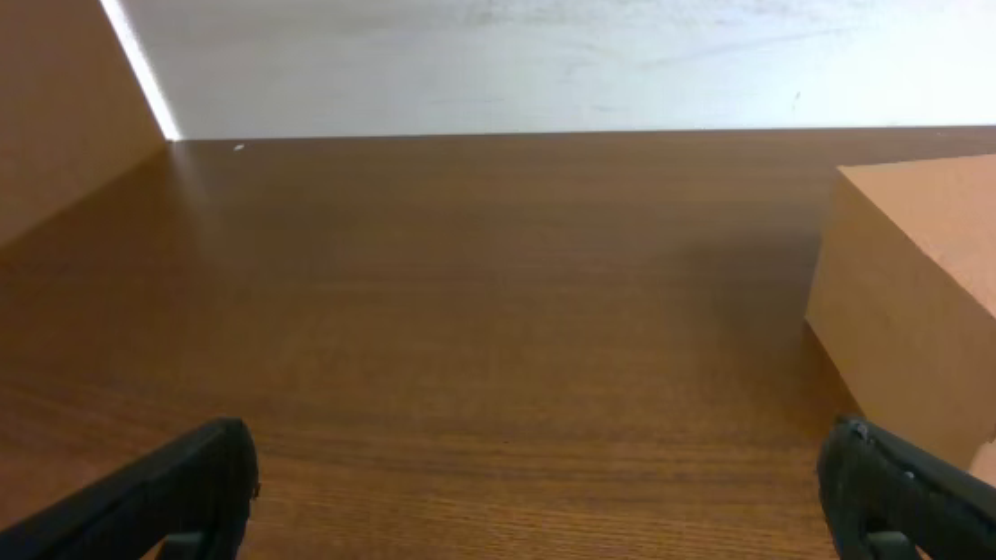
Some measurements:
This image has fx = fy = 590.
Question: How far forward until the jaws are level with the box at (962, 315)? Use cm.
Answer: 10.6

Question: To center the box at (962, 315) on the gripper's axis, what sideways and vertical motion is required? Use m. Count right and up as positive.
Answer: 0.153, -0.045

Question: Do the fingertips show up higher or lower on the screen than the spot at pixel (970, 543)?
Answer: higher

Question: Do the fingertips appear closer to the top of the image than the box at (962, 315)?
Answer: no

